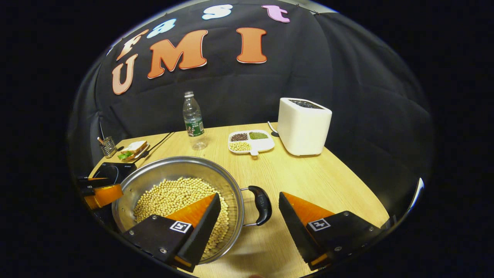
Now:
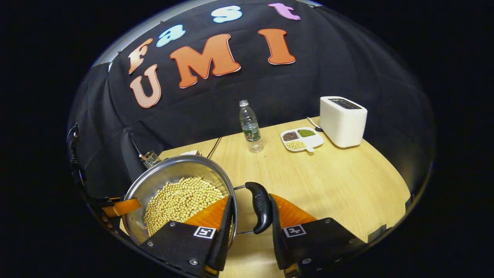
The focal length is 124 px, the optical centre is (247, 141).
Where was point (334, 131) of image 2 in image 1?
[288, 135]
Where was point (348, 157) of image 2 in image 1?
[301, 167]
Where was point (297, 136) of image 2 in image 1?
[246, 138]
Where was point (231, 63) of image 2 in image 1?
[198, 58]
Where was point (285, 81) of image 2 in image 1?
[249, 81]
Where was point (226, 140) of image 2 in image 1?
[177, 135]
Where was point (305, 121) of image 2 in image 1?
[264, 124]
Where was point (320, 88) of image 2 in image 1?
[288, 91]
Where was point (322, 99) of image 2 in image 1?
[282, 99]
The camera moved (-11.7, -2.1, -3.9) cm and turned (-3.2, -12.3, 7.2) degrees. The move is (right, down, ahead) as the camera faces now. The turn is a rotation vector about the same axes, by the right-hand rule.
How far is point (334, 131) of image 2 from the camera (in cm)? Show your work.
Same point in image 1: (288, 135)
Lens distortion: too large to triangulate
Depth by eye: about 35.7 cm
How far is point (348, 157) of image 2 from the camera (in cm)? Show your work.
Same point in image 1: (301, 167)
Lens distortion: too large to triangulate
Depth by eye: about 31.6 cm
